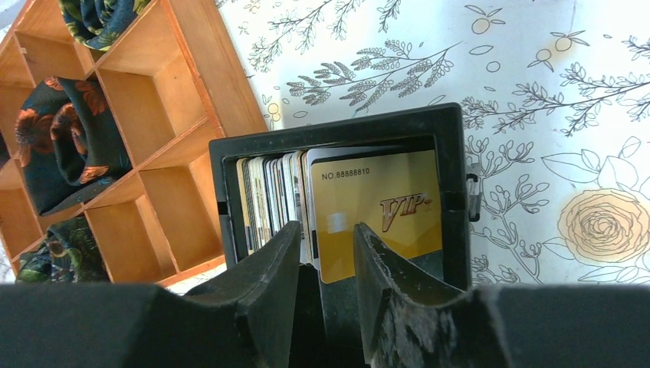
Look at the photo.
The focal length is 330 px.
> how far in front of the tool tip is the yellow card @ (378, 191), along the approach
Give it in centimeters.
1.1 cm along the approach axis.
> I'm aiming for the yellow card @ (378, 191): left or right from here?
Right, judging by the image.
